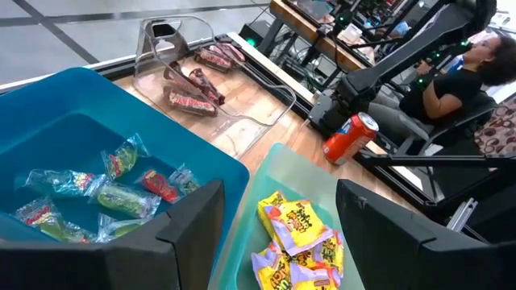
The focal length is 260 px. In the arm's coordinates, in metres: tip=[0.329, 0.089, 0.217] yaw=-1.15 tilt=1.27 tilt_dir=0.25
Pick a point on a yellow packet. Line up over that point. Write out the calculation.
Yellow packet: pixel (301, 230)
Spot straight below the gripper: below the picture
Error right in the picture ≈ 0.165 m
Error up in the picture ≈ 0.143 m
Picture right, in the arm's axes = (cos(yaw), sin(yaw)) = (cos(-1.15), sin(-1.15)) = (0.408, -0.913)
Picture up, in the arm's axes = (-sin(yaw), cos(yaw)) = (0.913, 0.408)
Move = error right × picture right + error up × picture up = 0.165 × (0.408, -0.913) + 0.143 × (0.913, 0.408) = (0.198, -0.092) m
New position = tip + move = (0.329, 0.089) + (0.198, -0.092) = (0.527, -0.003) m
Length of the move = √(0.198² + (-0.092)²) = 0.218 m
Lined up to begin with (within 0.02 m)? 0.218 ≥ 0.02, so no
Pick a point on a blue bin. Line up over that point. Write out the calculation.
Blue bin: pixel (70, 116)
Spot straight below the gripper: below the picture
Error right in the picture ≈ -0.177 m
Error up in the picture ≈ 0.213 m
Picture right, in the arm's axes = (cos(yaw), sin(yaw)) = (cos(-1.15), sin(-1.15)) = (0.408, -0.913)
Picture up, in the arm's axes = (-sin(yaw), cos(yaw)) = (0.913, 0.408)
Move = error right × picture right + error up × picture up = -0.177 × (0.408, -0.913) + 0.213 × (0.913, 0.408) = (0.122, 0.249) m
New position = tip + move = (0.329, 0.089) + (0.122, 0.249) = (0.451, 0.338) m
Length of the move = √(0.122² + 0.249²) = 0.277 m
Lined up to begin with (within 0.02 m)? 0.277 ≥ 0.02, so no
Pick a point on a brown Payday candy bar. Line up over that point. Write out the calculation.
Brown Payday candy bar: pixel (197, 76)
Spot straight below the gripper: below the picture
Error right in the picture ≈ -0.052 m
Error up in the picture ≈ 0.391 m
Picture right, in the arm's axes = (cos(yaw), sin(yaw)) = (cos(-1.15), sin(-1.15)) = (0.408, -0.913)
Picture up, in the arm's axes = (-sin(yaw), cos(yaw)) = (0.913, 0.408)
Move = error right × picture right + error up × picture up = -0.052 × (0.408, -0.913) + 0.391 × (0.913, 0.408) = (0.336, 0.207) m
New position = tip + move = (0.329, 0.089) + (0.336, 0.207) = (0.665, 0.296) m
Length of the move = √(0.336² + 0.207²) = 0.395 m
Lined up to begin with (within 0.02 m)? 0.395 ≥ 0.02, so no
